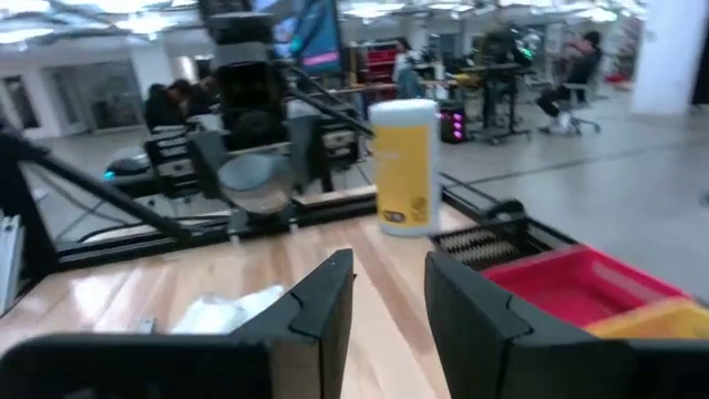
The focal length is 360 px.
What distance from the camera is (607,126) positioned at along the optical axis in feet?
17.02

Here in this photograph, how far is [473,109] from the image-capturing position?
524.8 cm

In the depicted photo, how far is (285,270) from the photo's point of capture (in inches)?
21.28

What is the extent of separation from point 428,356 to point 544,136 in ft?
17.85

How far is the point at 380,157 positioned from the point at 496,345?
0.53 m

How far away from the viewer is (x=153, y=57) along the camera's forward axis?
4982mm

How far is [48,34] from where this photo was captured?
4.70 m

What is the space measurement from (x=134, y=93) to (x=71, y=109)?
2.840ft

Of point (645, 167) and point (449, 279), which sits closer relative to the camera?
point (449, 279)

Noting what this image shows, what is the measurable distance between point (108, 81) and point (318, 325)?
6190 millimetres

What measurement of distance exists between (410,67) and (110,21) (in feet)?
13.36

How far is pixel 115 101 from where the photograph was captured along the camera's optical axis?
5.02 meters

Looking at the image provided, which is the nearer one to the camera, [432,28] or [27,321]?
[27,321]

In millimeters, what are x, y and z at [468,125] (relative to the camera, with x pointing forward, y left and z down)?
(5278, -1659, -1101)

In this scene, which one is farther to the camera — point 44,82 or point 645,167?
point 44,82

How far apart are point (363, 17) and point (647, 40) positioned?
393.5 centimetres

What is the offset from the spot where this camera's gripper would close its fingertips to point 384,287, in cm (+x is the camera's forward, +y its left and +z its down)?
(36.6, -2.9, 9.5)

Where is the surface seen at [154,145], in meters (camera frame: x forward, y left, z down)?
(0.301, 0.167, -0.046)

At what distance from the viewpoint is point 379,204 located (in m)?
0.62

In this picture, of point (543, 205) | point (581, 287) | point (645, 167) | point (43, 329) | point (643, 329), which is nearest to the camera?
point (643, 329)

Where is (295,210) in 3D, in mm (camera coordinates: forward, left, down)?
(728, 119, 18)

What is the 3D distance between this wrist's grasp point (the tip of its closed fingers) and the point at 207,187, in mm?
240

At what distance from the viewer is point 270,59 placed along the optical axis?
301 mm

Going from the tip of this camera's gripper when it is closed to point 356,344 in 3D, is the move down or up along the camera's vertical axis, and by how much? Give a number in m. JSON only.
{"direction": "down", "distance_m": 0.133}

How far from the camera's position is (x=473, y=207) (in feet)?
2.14

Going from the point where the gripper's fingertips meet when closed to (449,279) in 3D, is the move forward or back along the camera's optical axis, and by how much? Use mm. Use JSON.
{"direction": "back", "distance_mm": 26}

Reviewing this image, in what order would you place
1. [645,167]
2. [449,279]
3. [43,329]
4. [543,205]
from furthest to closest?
[645,167] → [543,205] → [43,329] → [449,279]
